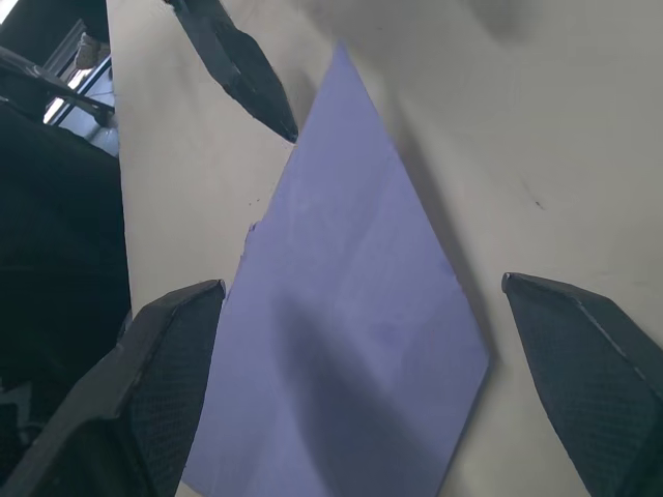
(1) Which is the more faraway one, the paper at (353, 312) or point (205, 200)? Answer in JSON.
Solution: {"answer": "point (205, 200)"}
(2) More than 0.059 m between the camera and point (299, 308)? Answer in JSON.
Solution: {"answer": true}
